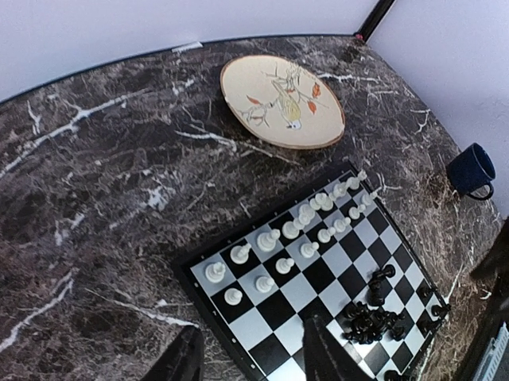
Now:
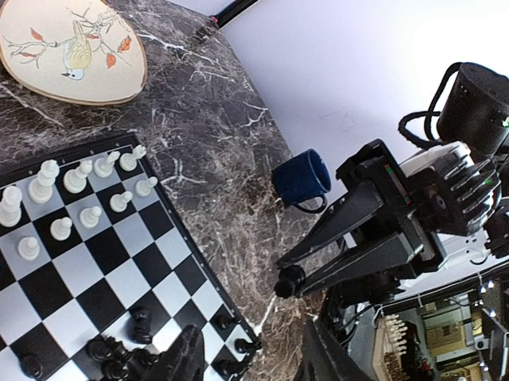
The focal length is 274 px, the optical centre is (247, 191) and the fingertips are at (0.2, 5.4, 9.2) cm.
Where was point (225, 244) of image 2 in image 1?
[421, 234]
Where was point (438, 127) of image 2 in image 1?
out of view
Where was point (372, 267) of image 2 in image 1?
out of view
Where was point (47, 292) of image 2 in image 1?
[320, 276]
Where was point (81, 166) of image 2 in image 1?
[327, 192]
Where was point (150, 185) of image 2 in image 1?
[372, 198]
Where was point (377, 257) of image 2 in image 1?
out of view
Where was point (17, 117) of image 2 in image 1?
[268, 164]
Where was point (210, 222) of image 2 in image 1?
[409, 218]
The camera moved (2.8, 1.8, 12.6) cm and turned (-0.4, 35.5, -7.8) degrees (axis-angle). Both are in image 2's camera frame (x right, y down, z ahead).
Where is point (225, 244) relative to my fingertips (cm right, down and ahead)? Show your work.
Same point in image 1: (421, 234)
Lens distortion: too large to triangulate
Estimated depth ≈ 34.2 cm
Right of the camera ≈ -2.8 cm
Down from the camera ≈ 6.8 cm
Offset = (right, down, depth) - fingertips = (-2.8, 6.8, 34.2) - (0.2, 5.4, 9.2) = (-3.0, 1.4, 25.0) cm
Would closing now pinch that exact spot? no
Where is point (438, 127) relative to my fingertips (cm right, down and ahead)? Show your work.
Same point in image 1: out of view, so can't triangulate
Estimated depth ≈ 17.5 cm
Right of the camera ≈ 15.1 cm
Down from the camera ≈ -5.1 cm
Offset = (right, down, depth) - fingertips = (15.1, -5.1, 17.5) - (0.2, 5.4, 9.2) = (14.9, -10.5, 8.3) cm
Would closing now pinch that exact spot? no
